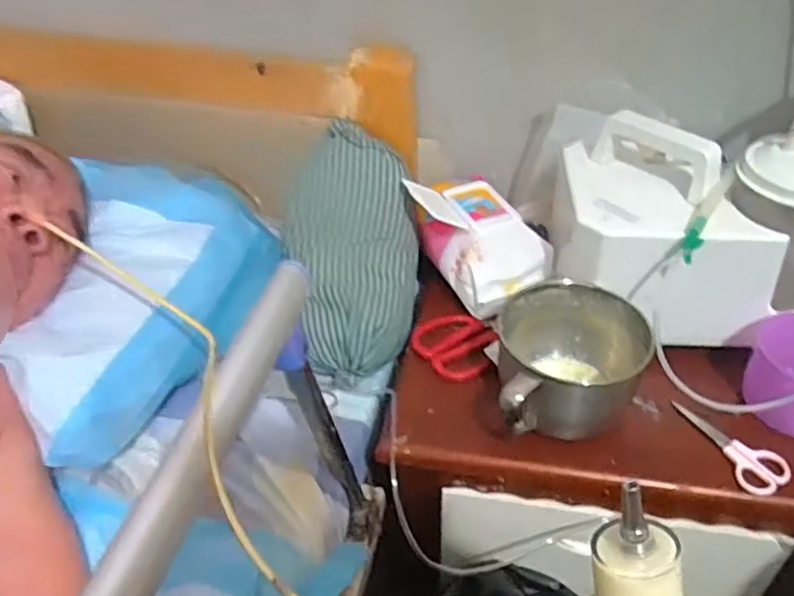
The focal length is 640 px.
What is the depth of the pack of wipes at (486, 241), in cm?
74.9
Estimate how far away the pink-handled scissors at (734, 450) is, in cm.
61.3
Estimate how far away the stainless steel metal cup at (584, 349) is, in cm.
60.9
